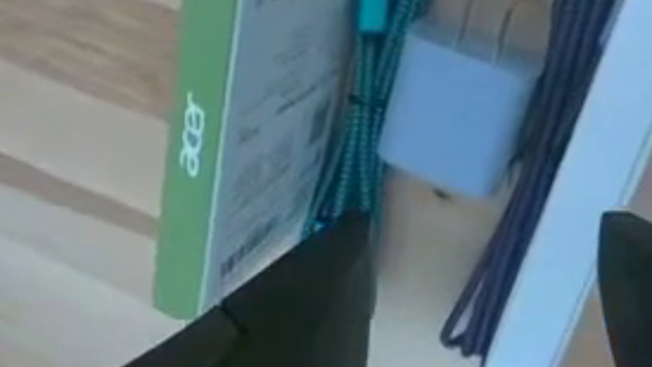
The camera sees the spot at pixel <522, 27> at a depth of 9 in.
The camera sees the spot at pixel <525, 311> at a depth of 7 in.
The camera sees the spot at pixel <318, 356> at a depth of 3 in.
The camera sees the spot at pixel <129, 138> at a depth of 13 in.
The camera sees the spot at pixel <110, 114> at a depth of 12 in.
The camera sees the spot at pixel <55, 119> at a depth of 13 in.
